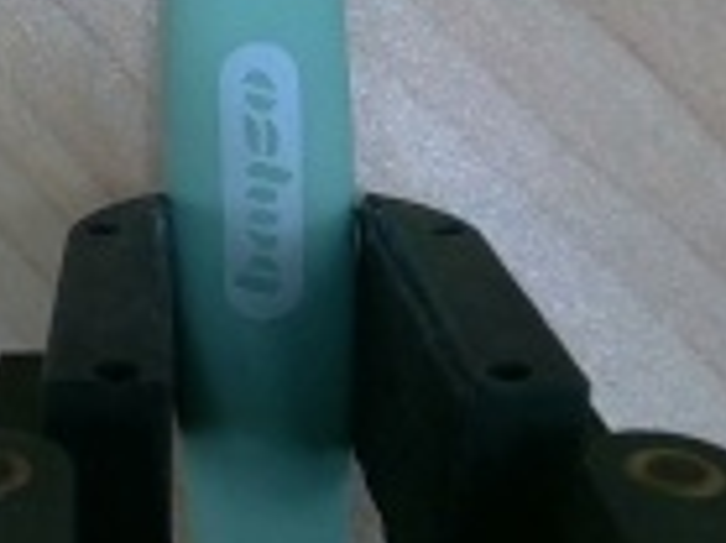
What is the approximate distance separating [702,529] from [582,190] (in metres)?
0.051

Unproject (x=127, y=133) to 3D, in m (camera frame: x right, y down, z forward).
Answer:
(-0.023, -0.013, 0.106)

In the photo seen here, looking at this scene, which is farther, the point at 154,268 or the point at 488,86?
the point at 488,86

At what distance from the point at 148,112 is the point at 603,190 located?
0.045 m

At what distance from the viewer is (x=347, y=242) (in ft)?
0.301

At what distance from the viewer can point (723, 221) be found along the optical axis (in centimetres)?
11.8

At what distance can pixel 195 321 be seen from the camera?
0.294 feet

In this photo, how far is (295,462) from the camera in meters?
0.092

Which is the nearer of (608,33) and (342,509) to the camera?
(342,509)

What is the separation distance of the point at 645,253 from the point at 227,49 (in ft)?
0.155

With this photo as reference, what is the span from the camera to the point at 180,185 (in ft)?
0.304

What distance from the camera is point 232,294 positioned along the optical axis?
89mm

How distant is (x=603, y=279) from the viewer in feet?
0.384

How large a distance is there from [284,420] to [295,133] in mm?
23

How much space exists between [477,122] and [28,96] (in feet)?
0.142

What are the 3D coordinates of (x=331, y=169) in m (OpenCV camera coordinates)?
(-0.003, -0.008, 0.090)

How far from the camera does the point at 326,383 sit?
0.092 m

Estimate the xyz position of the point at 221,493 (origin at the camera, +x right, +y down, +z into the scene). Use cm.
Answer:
(-1.2, 1.8, 9.2)

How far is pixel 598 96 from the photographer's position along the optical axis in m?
0.114
